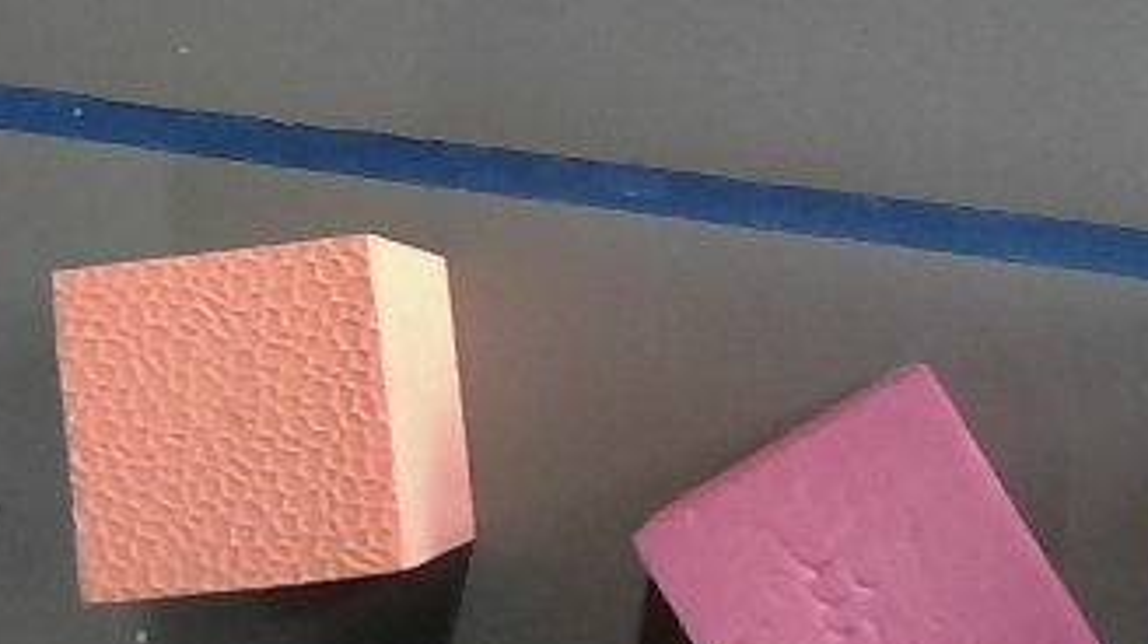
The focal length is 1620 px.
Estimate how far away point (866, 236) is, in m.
0.34
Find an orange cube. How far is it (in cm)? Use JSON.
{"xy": [260, 393], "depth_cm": 28.6}
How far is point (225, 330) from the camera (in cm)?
28.8
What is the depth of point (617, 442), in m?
0.34
